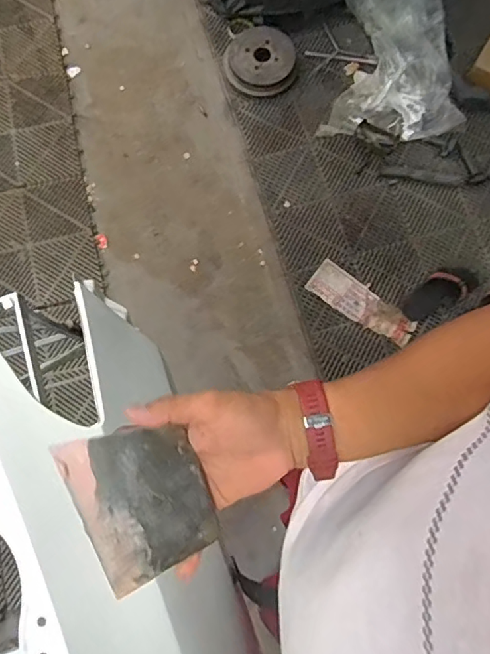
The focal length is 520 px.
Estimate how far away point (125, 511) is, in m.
0.406
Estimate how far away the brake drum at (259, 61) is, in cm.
165.9
